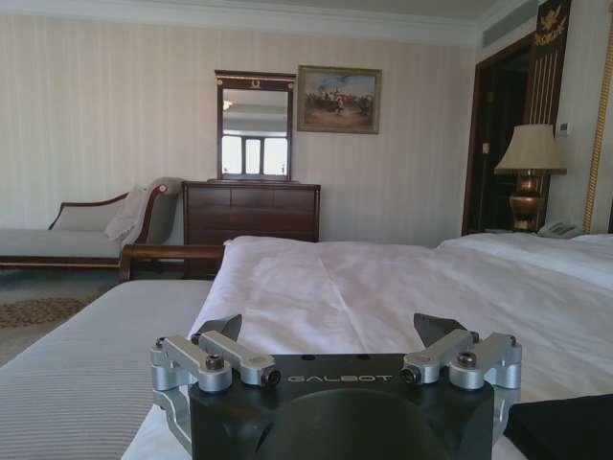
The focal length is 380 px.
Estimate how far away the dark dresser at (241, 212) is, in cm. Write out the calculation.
True size ≈ 112.3 cm
Edges: (184, 212), (318, 212)
Apparent size = 318 - 184 = 134 px
Depth = focal length · true size / apparent size = 380 · 112.3 / 134 = 318.5 cm
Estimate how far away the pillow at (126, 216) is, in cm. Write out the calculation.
True size ≈ 51.9 cm
Edges: (111, 239), (145, 190)
Apparent size = √((145 - 111)² + (239 - 190)²) = 60 px
Depth = focal length · true size / apparent size = 380 · 51.9 / 60 = 328.7 cm
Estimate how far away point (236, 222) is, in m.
3.178
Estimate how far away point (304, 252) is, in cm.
138.8
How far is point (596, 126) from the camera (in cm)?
231.0
